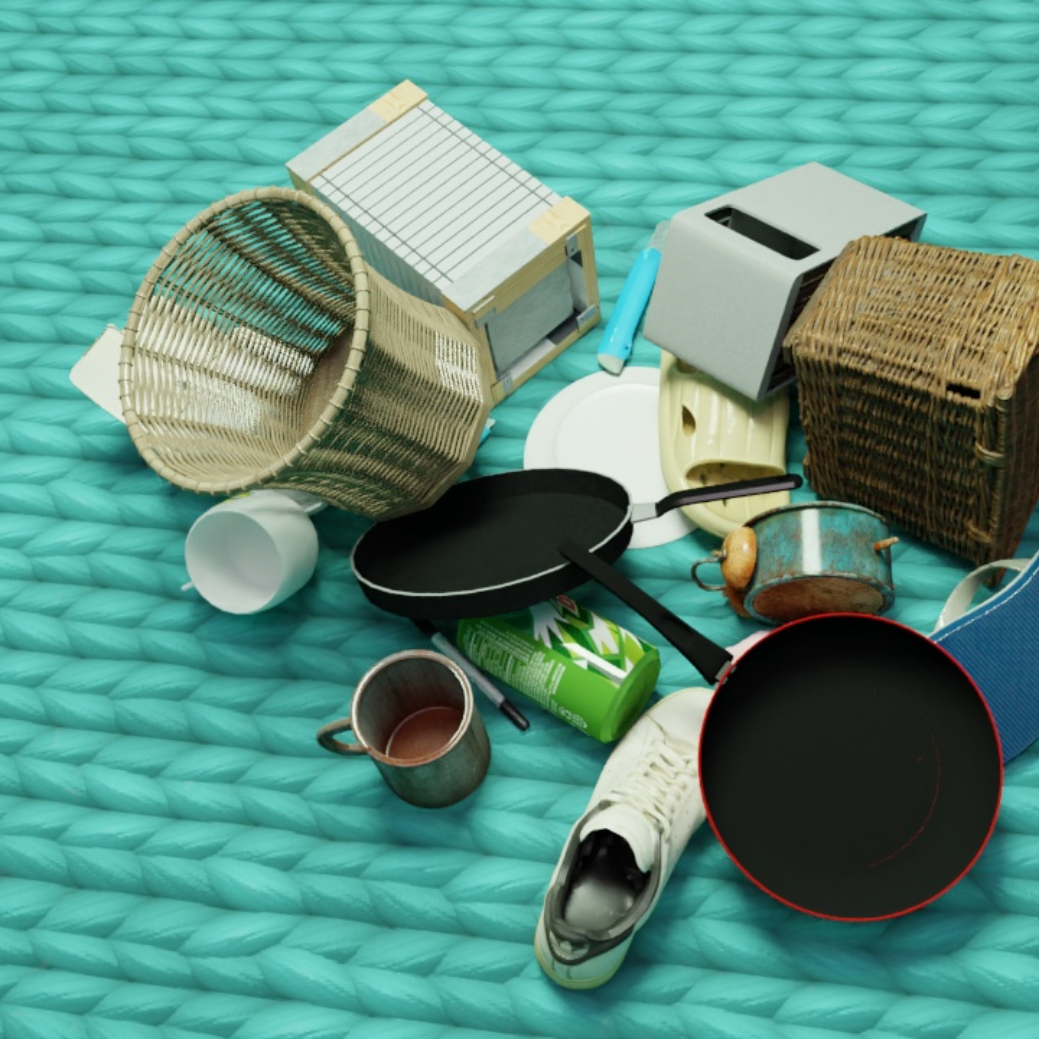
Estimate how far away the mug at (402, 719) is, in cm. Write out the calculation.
Opposite edges: (357, 684), (488, 769)
Physical size across the view ≈ 11.7 cm
Apparent size = sqrt((488 - 357)^2 + (769 - 684)^2) = 156 px
Focal length ≈ 1320 px
Distance from the camera = focal length * physical size / apparent size = 1320 * 11.7 / 156 = 99.0 cm
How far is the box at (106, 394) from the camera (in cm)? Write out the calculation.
Opposite edges: (102, 332), (312, 513)
Physical size across the view ≈ 24.1 cm
Apparent size = sqrt((312 - 102)^2 + (513 - 332)^2) = 277 px
Distance from the camera = focal length * physical size / apparent size = 1320 * 24.1 / 277 = 114.8 cm
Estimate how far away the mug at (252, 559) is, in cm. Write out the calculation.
Opposite edges: (184, 551), (319, 551)
Physical size across the view ≈ 11.1 cm
Apparent size = 319 - 184 = 135 px
Distance from the camera = focal length * physical size / apparent size = 1320 * 11.1 / 135 = 108.5 cm
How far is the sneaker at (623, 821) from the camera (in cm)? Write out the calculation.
Opposite edges: (708, 688), (556, 984)
Physical size across the view ≈ 23.8 cm
Apparent size = sqrt((708 - 556)^2 + (984 - 688)^2) = 333 px
Distance from the camera = focal length * physical size / apparent size = 1320 * 23.8 / 333 = 94.3 cm
